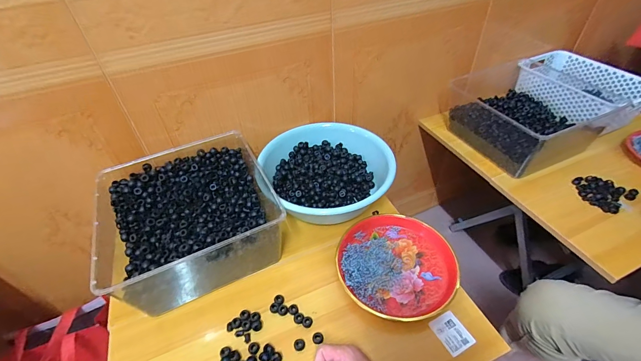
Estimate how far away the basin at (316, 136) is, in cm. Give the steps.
Edges: (258, 162), (396, 162)
Physical size ~ 31.8 cm
Size in the image = 396 - 258 = 138 px
Focal length ~ 320 px
Depth = focal length * physical size / size in the image = 320 * 31.8 / 138 = 73.7 cm
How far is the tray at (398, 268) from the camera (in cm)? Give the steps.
Edges: (336, 265), (459, 265)
Physical size ~ 23.7 cm
Size in the image = 459 - 336 = 123 px
Depth = focal length * physical size / size in the image = 320 * 23.7 / 123 = 61.7 cm
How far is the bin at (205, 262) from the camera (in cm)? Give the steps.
Edges: (90, 272), (285, 211)
Physical size ~ 41.2 cm
Size in the image = sqrt((285 - 90)**2 + (272 - 211)**2) = 204 px
Depth = focal length * physical size / size in the image = 320 * 41.2 / 204 = 64.6 cm
